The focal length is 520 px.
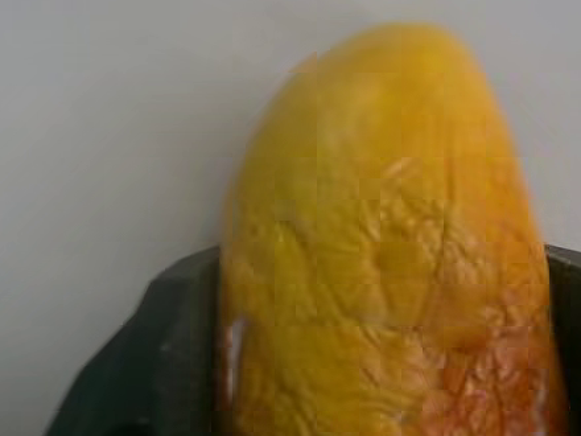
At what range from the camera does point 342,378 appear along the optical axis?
0.061m

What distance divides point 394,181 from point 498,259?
0.017 metres

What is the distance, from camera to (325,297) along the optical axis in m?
0.063

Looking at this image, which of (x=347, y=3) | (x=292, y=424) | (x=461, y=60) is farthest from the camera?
(x=347, y=3)

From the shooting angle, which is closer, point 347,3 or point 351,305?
point 351,305

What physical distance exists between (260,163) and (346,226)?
17 mm

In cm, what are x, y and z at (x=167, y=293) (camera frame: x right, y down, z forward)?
(-1.6, 1.0, 6.9)

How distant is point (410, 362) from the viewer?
6.1 cm

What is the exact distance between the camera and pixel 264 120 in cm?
8.0

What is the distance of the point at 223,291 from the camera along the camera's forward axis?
0.072 meters

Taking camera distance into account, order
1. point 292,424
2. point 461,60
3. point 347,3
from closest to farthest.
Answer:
1. point 292,424
2. point 461,60
3. point 347,3

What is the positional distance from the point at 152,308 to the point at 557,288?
5.7 cm

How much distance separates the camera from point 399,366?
0.199ft

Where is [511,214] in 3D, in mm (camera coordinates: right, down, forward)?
(30, 0, 70)

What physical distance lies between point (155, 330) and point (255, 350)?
0.041 ft

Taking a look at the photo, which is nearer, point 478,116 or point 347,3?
point 478,116

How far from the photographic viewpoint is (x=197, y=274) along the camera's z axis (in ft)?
0.239

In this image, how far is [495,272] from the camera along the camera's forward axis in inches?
2.59

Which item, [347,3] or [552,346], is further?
[347,3]

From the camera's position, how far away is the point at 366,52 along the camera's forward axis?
0.254ft

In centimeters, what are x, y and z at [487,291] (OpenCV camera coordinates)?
(2.5, 0.9, 6.5)
